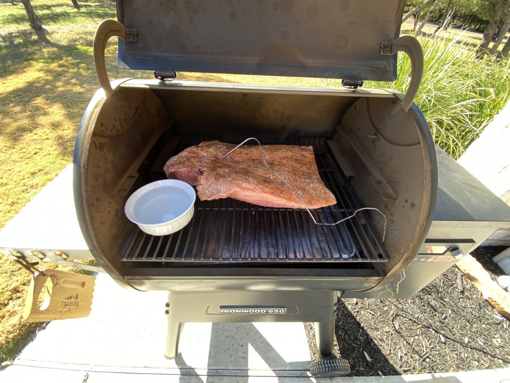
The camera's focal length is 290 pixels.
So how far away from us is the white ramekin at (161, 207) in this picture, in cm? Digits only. 67.6
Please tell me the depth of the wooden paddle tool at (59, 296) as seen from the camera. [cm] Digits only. 61.2
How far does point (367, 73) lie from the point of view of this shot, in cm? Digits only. 62.9
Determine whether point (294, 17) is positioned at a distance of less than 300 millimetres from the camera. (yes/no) no
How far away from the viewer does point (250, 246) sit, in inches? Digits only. 26.9
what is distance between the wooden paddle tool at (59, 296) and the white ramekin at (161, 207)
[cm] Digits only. 27.8
